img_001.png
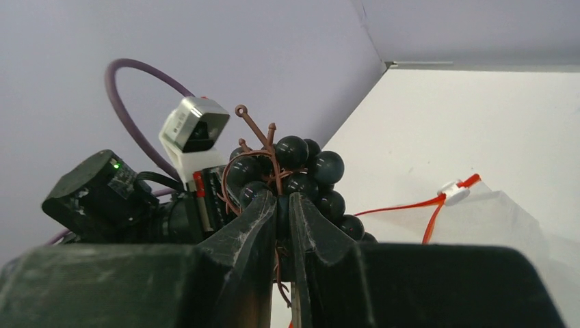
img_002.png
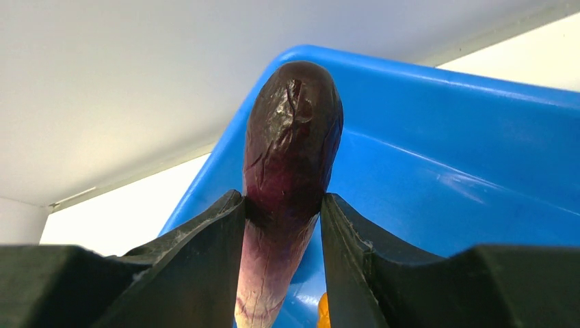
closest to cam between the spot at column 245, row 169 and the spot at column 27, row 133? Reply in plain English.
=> The spot at column 245, row 169, I think.
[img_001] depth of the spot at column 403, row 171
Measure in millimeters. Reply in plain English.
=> 568 mm from the camera.
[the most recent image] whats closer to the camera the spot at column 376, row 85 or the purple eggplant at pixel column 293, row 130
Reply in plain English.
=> The purple eggplant at pixel column 293, row 130, I think.
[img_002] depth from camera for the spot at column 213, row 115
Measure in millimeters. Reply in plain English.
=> Roughly 506 mm.
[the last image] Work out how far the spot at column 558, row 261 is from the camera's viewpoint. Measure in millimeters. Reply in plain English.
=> I'd estimate 33 mm.
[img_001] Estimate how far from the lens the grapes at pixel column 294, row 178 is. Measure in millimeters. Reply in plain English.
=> It's roughly 146 mm from the lens.
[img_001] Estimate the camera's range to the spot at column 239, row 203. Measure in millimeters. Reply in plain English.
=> Somewhere near 159 mm.
